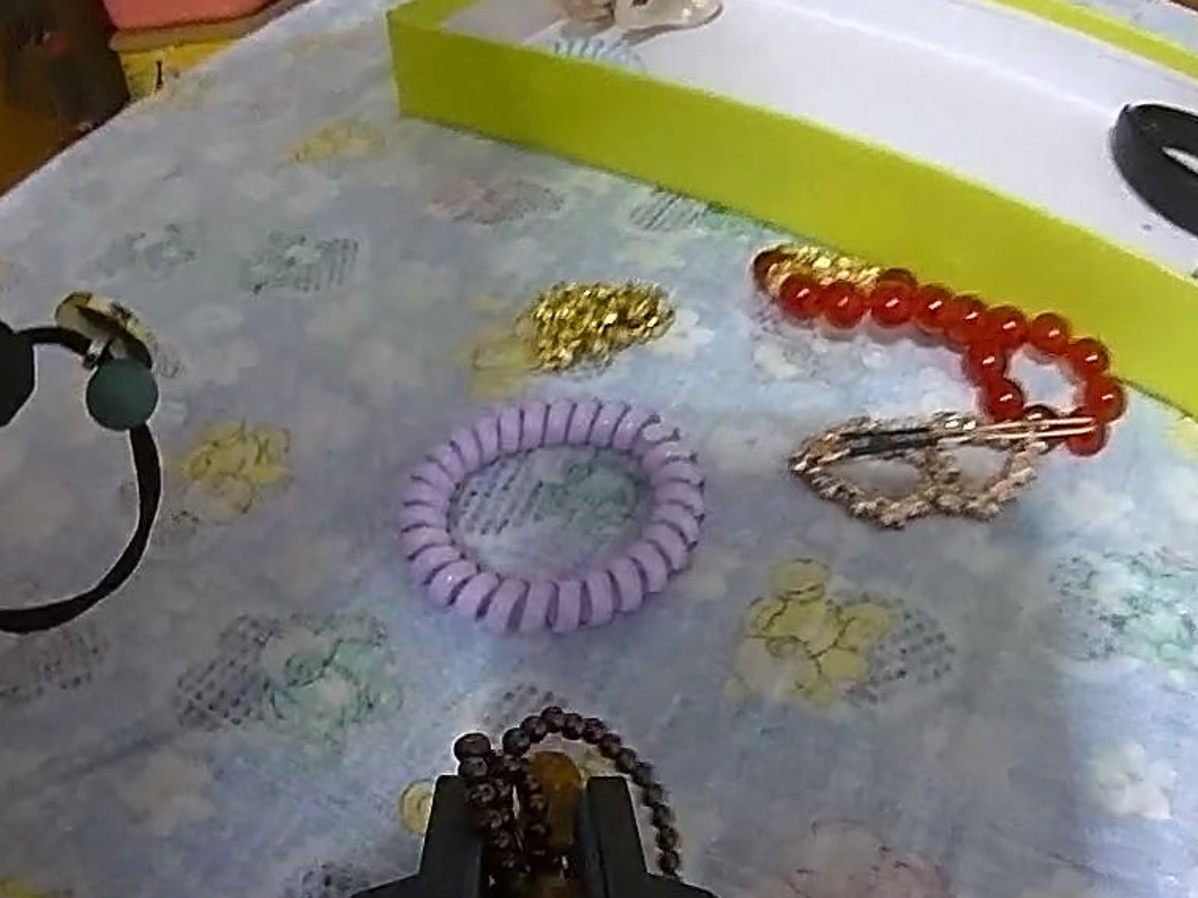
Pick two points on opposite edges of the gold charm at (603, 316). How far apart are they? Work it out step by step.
True size ≈ 3.3 cm
Edges: (522, 337), (666, 301)
Size in pixels = sqrt((666 - 522)^2 + (337 - 301)^2) = 148 px
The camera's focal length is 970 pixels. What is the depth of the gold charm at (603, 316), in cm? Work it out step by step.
Depth = focal length * true size / size in pixels = 970 * 3.3 / 148 = 21.6 cm
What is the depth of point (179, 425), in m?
0.20
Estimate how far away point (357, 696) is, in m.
0.16
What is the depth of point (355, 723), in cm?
15.4
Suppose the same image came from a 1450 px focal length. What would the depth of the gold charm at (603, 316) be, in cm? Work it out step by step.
Depth = focal length * true size / size in pixels = 1450 * 3.3 / 148 = 32.3 cm
